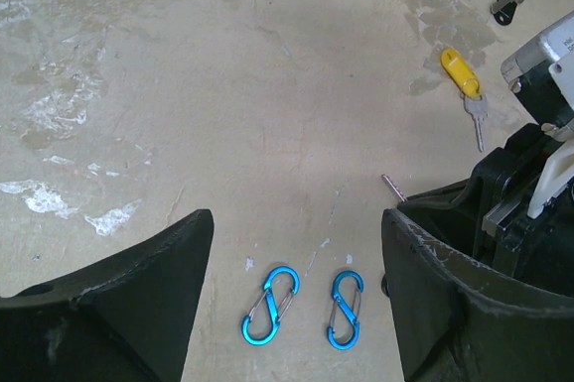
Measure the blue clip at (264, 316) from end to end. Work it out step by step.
True size ≈ 5.2 cm
Edges: (250, 343), (291, 269)
Size in pixels = √((291 - 250)² + (343 - 269)²) = 85 px
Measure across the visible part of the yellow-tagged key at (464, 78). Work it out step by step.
True size ≈ 5.0 cm
Edges: (443, 51), (479, 96)
Size in pixels = √((479 - 443)² + (96 - 51)²) = 58 px
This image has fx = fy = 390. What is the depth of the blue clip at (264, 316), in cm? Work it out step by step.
Depth = focal length · true size / size in pixels = 390 · 5.2 / 85 = 23.9 cm
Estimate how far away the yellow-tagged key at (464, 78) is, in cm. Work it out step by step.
Depth = focal length · true size / size in pixels = 390 · 5.0 / 58 = 33.6 cm
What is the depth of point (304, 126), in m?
0.28
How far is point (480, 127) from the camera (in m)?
0.33
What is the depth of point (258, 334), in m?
0.25
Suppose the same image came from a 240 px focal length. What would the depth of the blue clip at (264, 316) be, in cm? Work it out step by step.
Depth = focal length · true size / size in pixels = 240 · 5.2 / 85 = 14.7 cm
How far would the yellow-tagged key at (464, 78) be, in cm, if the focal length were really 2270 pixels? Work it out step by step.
Depth = focal length · true size / size in pixels = 2270 · 5.0 / 58 = 195.7 cm
